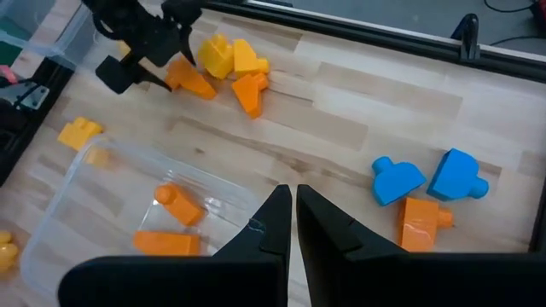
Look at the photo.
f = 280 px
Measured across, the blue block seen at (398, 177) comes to 6.3 cm.
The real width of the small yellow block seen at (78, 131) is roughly 6.2 cm.
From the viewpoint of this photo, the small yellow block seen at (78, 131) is 51.1 cm away.
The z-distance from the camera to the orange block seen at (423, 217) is 34.7 cm.
